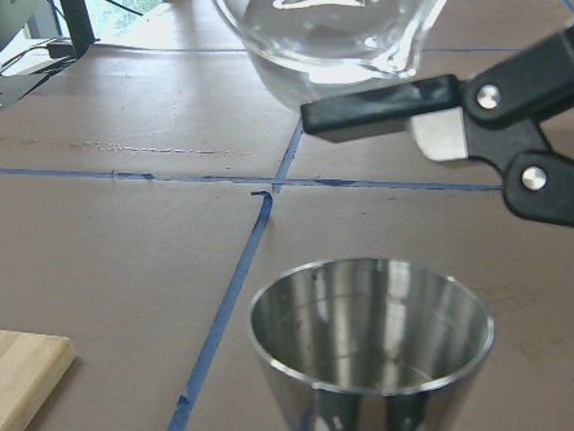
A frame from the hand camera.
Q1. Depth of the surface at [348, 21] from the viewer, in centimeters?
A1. Its depth is about 13.8 cm.

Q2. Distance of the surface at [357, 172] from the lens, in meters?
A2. About 0.593 m.

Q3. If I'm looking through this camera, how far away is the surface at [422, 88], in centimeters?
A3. About 13.5 cm from the camera.

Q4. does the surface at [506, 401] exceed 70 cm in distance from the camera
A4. no

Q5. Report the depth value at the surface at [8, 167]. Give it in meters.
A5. It's roughly 0.657 m from the lens.

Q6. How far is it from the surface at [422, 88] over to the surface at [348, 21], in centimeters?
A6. 2.3 cm or so.

